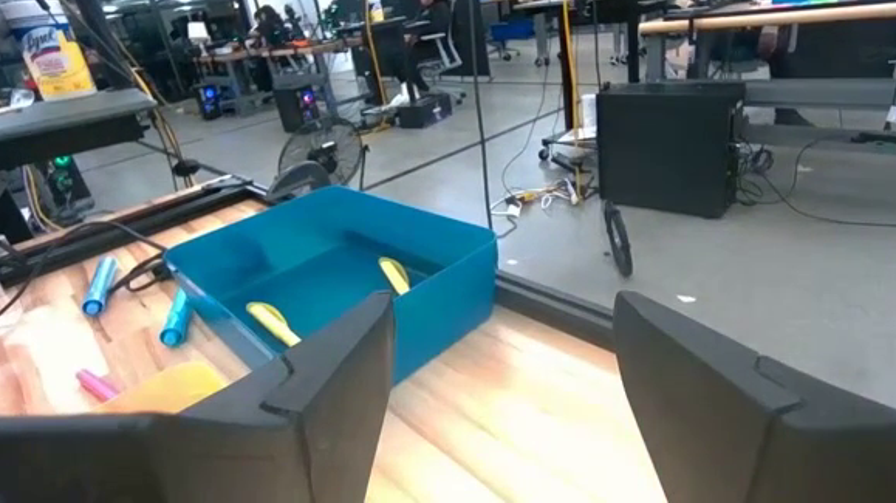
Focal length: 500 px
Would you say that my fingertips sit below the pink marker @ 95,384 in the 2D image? No
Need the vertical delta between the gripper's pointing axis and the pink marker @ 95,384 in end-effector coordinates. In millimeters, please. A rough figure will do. Down 194 mm
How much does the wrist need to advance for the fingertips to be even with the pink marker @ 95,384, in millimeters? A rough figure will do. 223 mm
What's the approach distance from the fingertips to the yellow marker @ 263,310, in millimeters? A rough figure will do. 284 mm
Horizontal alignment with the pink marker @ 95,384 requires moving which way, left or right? Left
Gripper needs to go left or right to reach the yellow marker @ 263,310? Left
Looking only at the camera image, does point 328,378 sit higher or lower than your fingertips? Lower
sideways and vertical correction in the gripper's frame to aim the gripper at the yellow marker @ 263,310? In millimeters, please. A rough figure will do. Left 180 mm and down 162 mm
